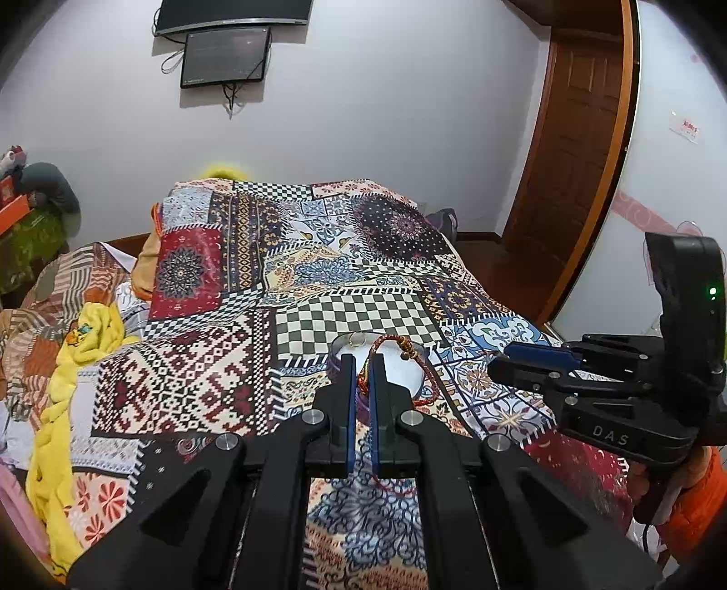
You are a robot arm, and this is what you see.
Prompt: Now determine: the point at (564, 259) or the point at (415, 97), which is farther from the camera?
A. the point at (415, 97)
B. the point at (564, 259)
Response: B

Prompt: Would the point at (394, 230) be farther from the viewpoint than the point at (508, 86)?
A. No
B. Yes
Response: A

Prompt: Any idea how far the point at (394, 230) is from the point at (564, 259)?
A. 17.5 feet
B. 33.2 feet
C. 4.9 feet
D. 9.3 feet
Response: C

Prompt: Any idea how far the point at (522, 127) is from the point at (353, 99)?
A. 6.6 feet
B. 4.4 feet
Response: B

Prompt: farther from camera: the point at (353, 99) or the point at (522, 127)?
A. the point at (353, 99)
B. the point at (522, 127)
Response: B

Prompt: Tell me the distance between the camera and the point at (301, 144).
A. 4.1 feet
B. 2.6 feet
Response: A

